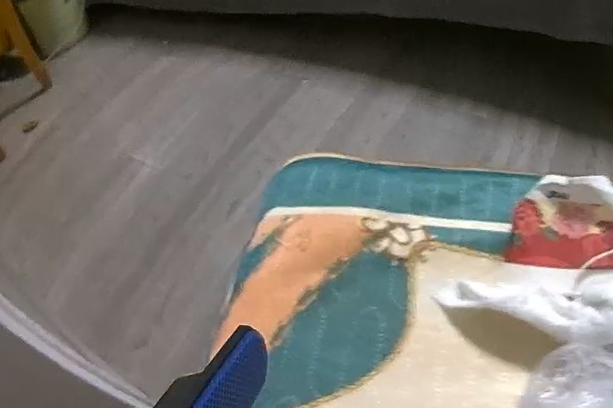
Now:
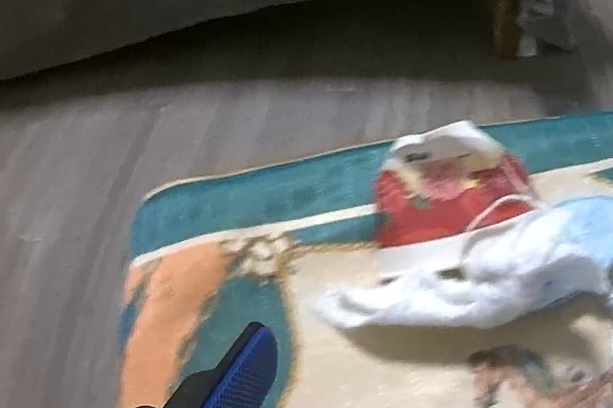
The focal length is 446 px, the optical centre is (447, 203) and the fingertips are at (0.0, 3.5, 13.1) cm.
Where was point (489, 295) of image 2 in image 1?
[592, 318]
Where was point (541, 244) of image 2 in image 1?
out of view
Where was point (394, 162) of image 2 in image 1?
[537, 194]
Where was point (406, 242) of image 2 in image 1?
[529, 263]
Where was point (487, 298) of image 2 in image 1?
[589, 320]
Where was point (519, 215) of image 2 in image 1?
out of view
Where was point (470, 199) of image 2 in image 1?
[591, 242]
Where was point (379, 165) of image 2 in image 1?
[522, 193]
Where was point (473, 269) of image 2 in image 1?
[585, 294]
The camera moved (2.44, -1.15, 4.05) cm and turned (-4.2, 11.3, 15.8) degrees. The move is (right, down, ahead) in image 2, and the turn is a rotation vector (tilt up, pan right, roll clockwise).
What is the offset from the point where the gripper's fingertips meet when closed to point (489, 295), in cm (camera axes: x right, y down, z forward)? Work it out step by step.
In image 1: (592, 318)
Lens distortion: too large to triangulate
Estimated depth: about 19.9 cm
Right of the camera = (x - centre x) * depth / focal length = (489 - 447) * 19.9 / 446 = 1.9 cm
Down from the camera = (y - centre y) * depth / focal length = (295 - 203) * 19.9 / 446 = 4.1 cm
From the fingertips = (right, down, depth) - fingertips = (1.9, 4.1, 19.9) - (0.0, 3.5, 13.1) = (1.9, 0.6, 6.8) cm
Between the fingers? no
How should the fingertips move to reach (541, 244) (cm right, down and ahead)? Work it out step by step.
In image 1: out of view, so can't triangulate
Estimated depth: about 20.5 cm
Right of the camera = (x - centre x) * depth / focal length = (541 - 447) * 20.5 / 446 = 4.3 cm
Down from the camera = (y - centre y) * depth / focal length = (244 - 203) * 20.5 / 446 = 1.9 cm
From the fingertips = (right, down, depth) - fingertips = (4.3, 1.9, 20.5) - (0.0, 3.5, 13.1) = (4.3, -1.6, 7.4) cm
Between the fingers? no
